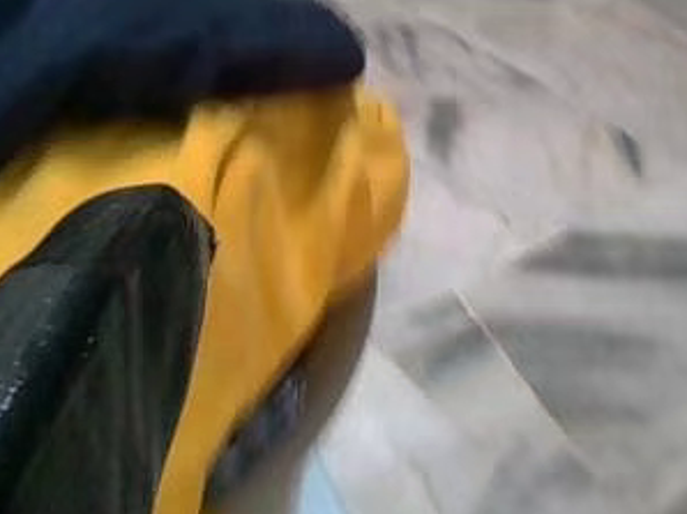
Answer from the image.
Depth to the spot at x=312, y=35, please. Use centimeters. 28.3 centimeters
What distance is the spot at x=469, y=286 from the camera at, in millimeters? 1178 millimeters
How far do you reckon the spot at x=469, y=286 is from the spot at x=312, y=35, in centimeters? 91.6 centimeters
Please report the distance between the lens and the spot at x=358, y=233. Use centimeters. 29.3 centimeters
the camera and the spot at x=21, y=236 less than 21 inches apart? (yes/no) Yes
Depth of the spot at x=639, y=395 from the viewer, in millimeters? 1062 millimeters
